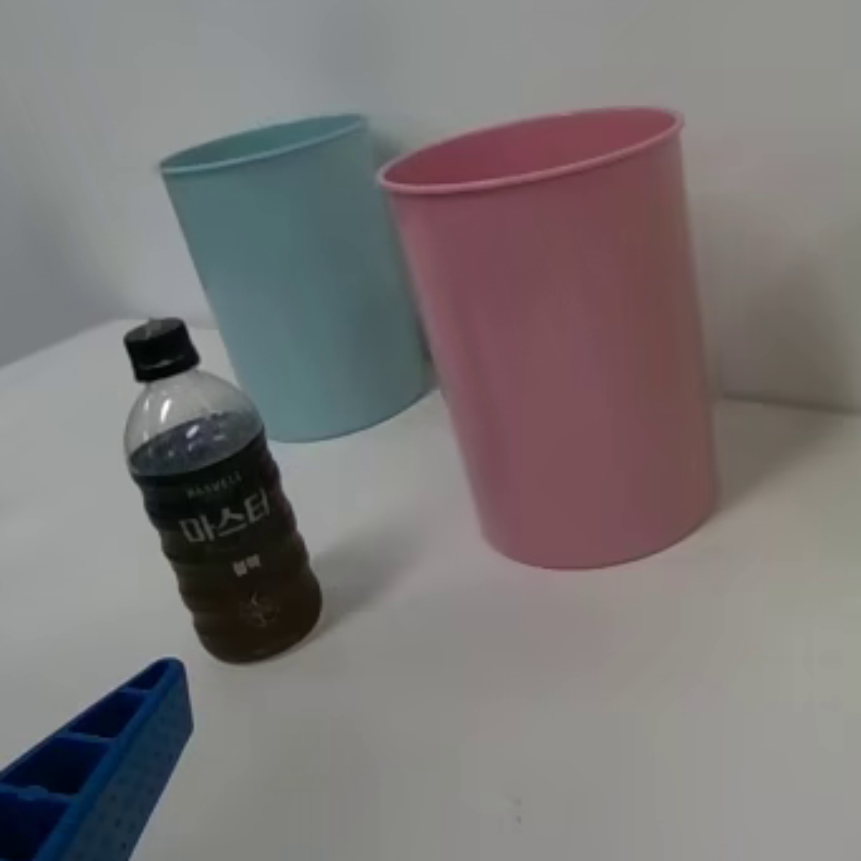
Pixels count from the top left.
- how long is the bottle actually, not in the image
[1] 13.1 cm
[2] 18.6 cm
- 2
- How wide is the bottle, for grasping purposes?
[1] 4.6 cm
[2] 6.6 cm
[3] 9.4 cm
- 2
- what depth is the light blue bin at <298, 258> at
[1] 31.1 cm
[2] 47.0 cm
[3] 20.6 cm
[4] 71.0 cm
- 4
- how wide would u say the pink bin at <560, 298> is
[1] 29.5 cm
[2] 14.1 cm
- 2
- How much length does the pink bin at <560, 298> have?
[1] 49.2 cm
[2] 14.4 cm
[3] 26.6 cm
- 3
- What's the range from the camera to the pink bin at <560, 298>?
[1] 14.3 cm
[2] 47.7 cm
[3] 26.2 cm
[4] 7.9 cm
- 2
